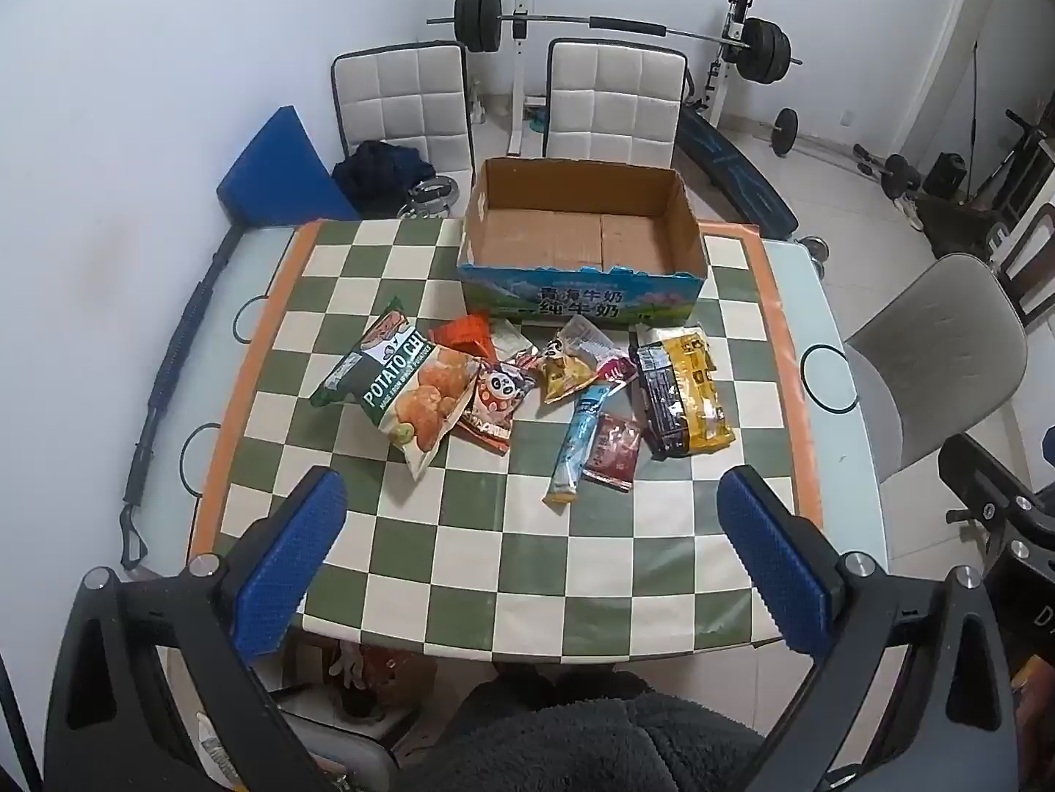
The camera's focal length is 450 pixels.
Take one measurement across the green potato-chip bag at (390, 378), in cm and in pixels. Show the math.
Physical span ≈ 15.5 cm
Edge pixels: (351, 349), (454, 425)
Span in pixels = √((454 - 351)² + (425 - 349)²) = 128 px
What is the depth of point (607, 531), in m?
0.507
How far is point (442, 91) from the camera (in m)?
1.147
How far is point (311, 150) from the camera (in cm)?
93.9
